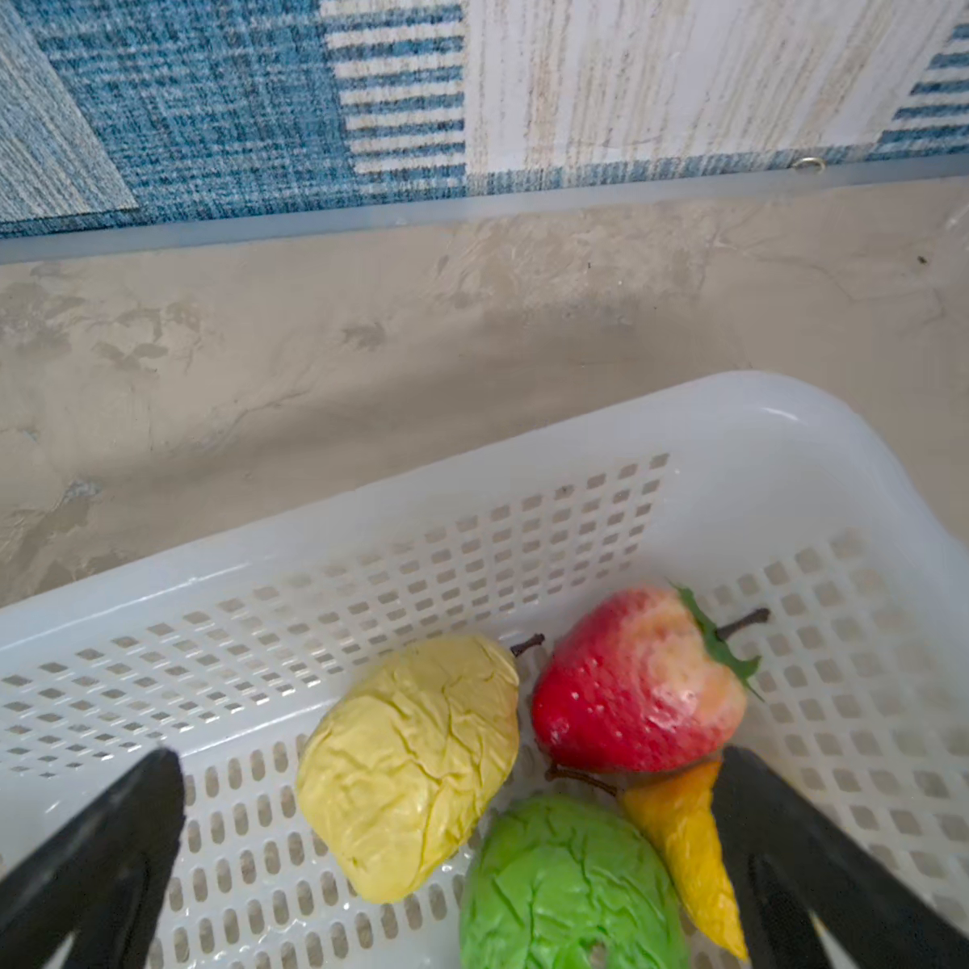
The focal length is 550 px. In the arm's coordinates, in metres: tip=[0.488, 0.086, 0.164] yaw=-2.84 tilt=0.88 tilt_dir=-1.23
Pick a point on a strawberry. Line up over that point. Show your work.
Strawberry: pixel (631, 679)
Spot straight below the gripper: (458, 765)
Gap right in the picture ≈ 0.059 m
Gap up in the picture ≈ 0.024 m
Picture right, in the arm's axes = (cos(yaw), sin(yaw)) = (cos(-2.84), sin(-2.84)) = (-0.955, -0.297)
Picture up, in the arm's axes = (-sin(yaw), cos(yaw)) = (0.297, -0.955)
Move = gap right × picture right + gap up × picture up = 0.059 × (-0.955, -0.297) + 0.024 × (0.297, -0.955) = (-0.049, -0.040) m
Goal = tip + move = (0.488, 0.086) + (-0.049, -0.040) = (0.439, 0.046) m
Length of the move = √((-0.049)² + (-0.040)²) = 0.063 m
Lined up before the move (within 0.02 m)? 0.063 ≥ 0.02, so no
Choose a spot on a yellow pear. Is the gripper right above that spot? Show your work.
Yellow pear: pixel (413, 764)
Spot straight below the gripper: (458, 765)
Gap right in the picture ≈ -0.014 m
Gap up in the picture ≈ 0.000 m
Picture right, in the arm's axes = (cos(yaw), sin(yaw)) = (cos(-2.84), sin(-2.84)) = (-0.955, -0.297)
Picture up, in the arm's axes = (-sin(yaw), cos(yaw)) = (0.297, -0.955)
Move = gap right × picture right + gap up × picture up = -0.014 × (-0.955, -0.297) + 0.000 × (0.297, -0.955) = (0.013, 0.004) m
Goal = tip + move = (0.488, 0.086) + (0.013, 0.004) = (0.501, 0.090) m
Length of the move = √(0.013² + 0.004²) = 0.014 m
Lined up (within 0.02 m)? 0.014 < 0.02, so yes
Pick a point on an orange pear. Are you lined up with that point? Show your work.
Orange pear: pixel (685, 846)
Spot straight below the gripper: (458, 765)
Gap right in the picture ≈ 0.071 m
Gap up in the picture ≈ -0.023 m
Picture right, in the arm's axes = (cos(yaw), sin(yaw)) = (cos(-2.84), sin(-2.84)) = (-0.955, -0.297)
Picture up, in the arm's axes = (-sin(yaw), cos(yaw)) = (0.297, -0.955)
Move = gap right × picture right + gap up × picture up = 0.071 × (-0.955, -0.297) + (-0.023) × (0.297, -0.955) = (-0.075, 0.001) m
Goal = tip + move = (0.488, 0.086) + (-0.075, 0.001) = (0.413, 0.087) m
Length of the move = √((-0.075)² + 0.001²) = 0.075 m
Lined up (within 0.02 m)? 0.075 ≥ 0.02, so no
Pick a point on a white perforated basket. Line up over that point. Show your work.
White perforated basket: pixel (186, 578)
Spot straight below the gripper: (458, 765)
Gap right in the picture ≈ -0.072 m
Gap up in the picture ≈ 0.045 m
Picture right, in the arm's axes = (cos(yaw), sin(yaw)) = (cos(-2.84), sin(-2.84)) = (-0.955, -0.297)
Picture up, in the arm's axes = (-sin(yaw), cos(yaw)) = (0.297, -0.955)
Move = gap right × picture right + gap up × picture up = -0.072 × (-0.955, -0.297) + 0.045 × (0.297, -0.955) = (0.082, -0.022) m
Goal = tip + move = (0.488, 0.086) + (0.082, -0.022) = (0.570, 0.064) m
Length of the move = √(0.082² + (-0.022)²) = 0.085 m
Lined up before the move (within 0.02 m)? 0.085 ≥ 0.02, so no
